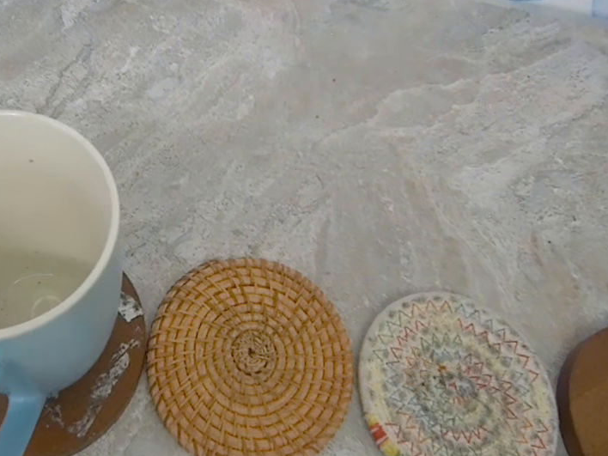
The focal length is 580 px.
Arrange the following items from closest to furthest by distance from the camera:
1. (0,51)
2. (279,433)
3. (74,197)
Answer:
(74,197)
(279,433)
(0,51)

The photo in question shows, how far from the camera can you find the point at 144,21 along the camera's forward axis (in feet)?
1.30

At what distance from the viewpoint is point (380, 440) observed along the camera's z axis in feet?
0.94

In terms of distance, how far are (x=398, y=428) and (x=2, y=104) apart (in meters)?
0.29

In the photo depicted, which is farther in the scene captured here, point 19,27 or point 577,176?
point 577,176

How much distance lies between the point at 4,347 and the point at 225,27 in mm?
296

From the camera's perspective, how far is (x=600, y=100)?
0.46 m

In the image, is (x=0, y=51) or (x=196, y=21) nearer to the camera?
(x=0, y=51)

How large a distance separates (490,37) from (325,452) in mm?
326

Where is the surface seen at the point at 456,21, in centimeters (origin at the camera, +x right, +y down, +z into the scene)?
(11.3, -14.7, 46.7)

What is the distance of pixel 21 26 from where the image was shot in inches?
14.50

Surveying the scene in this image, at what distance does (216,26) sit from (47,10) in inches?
4.61

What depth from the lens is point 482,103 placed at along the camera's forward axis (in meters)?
0.43

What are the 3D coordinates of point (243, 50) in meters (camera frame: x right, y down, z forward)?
(-0.045, -0.115, 0.403)

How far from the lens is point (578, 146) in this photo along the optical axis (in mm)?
430

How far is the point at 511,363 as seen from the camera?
0.33 metres

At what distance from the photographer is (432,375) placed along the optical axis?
0.31 meters

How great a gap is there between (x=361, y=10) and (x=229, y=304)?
254 millimetres

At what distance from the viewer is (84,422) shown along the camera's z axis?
252 mm

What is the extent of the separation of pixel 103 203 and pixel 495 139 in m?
0.30

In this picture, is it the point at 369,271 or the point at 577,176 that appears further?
the point at 577,176

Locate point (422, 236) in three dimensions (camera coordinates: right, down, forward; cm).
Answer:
(6.9, 0.6, 36.1)

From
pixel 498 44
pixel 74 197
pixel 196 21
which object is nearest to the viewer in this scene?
pixel 74 197
